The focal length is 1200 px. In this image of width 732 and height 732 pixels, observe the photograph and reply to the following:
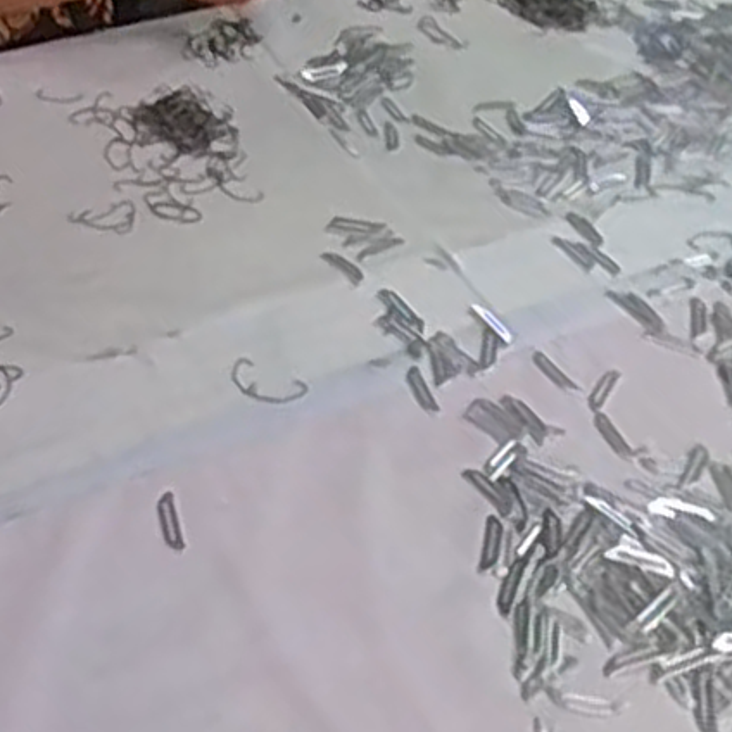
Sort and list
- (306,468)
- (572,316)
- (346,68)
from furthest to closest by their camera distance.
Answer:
(346,68) → (572,316) → (306,468)

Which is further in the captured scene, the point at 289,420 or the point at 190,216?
the point at 190,216

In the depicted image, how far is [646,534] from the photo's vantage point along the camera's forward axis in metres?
0.738

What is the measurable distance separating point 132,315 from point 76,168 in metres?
0.168

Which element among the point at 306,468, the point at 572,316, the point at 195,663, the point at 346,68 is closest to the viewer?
the point at 195,663

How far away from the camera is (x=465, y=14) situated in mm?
1163

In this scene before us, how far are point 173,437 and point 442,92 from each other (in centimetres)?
46.7

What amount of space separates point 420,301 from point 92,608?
0.331 m

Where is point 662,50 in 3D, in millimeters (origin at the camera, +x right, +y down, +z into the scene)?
(275, -295, 1146)

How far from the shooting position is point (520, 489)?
75.1cm

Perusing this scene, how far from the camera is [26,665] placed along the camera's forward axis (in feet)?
2.059

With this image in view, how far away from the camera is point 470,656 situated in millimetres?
669

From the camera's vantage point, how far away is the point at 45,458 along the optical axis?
0.718m

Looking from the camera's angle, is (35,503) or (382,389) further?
(382,389)

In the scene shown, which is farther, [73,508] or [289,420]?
[289,420]

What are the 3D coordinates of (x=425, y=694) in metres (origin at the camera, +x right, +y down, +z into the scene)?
(0.030, 0.172, 0.650)

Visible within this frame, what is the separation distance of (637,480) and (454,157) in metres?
0.343

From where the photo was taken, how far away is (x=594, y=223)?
954 millimetres

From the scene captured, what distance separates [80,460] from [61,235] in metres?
0.217

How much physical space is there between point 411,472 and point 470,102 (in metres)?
0.431

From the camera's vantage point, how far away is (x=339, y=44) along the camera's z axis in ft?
3.584

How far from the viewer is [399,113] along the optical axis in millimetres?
1035

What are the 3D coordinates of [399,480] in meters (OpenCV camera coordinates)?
(0.020, 0.069, 0.740)
